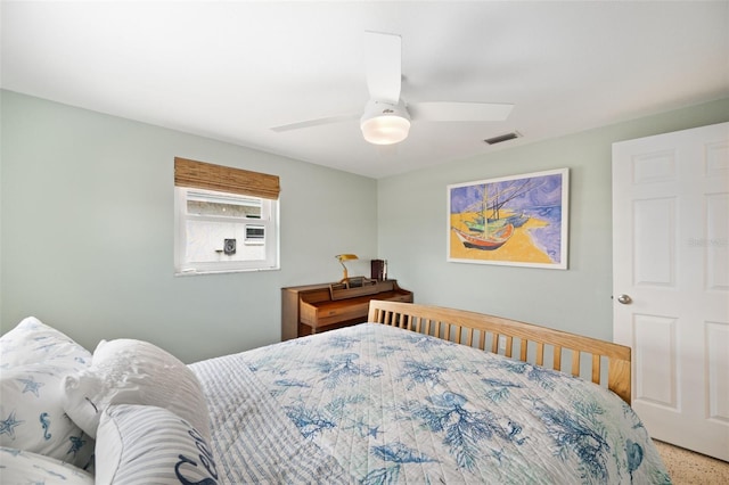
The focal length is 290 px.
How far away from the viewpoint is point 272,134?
2520mm

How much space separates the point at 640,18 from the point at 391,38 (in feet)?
3.68

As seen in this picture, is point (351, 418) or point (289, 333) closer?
point (351, 418)

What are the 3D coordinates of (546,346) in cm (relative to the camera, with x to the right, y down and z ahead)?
(159, 91, 254)

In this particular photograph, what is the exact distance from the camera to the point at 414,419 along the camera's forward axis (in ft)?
3.40

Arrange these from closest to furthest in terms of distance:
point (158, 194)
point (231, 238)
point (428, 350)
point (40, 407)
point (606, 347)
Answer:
point (40, 407)
point (606, 347)
point (428, 350)
point (158, 194)
point (231, 238)

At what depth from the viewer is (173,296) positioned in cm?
242

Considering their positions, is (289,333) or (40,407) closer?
(40,407)

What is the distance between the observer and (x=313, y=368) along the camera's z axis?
4.83 feet

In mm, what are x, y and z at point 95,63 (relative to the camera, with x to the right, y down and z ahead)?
(-1435, -956, 1548)

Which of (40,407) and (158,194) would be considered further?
(158,194)

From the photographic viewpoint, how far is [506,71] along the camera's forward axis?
63.4 inches

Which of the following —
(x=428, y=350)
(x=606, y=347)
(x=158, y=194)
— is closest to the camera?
(x=606, y=347)

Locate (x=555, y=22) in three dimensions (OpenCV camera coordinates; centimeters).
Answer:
(83, -96, 126)

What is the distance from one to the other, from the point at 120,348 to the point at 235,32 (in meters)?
1.41

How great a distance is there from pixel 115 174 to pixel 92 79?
70 cm

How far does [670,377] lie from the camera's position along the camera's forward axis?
1946mm

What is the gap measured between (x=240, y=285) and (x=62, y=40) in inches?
78.4

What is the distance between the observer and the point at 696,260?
1.87 metres

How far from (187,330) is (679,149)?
12.7ft

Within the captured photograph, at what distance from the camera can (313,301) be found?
3107 millimetres

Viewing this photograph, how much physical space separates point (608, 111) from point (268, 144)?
9.00 feet

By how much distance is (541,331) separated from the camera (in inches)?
60.7
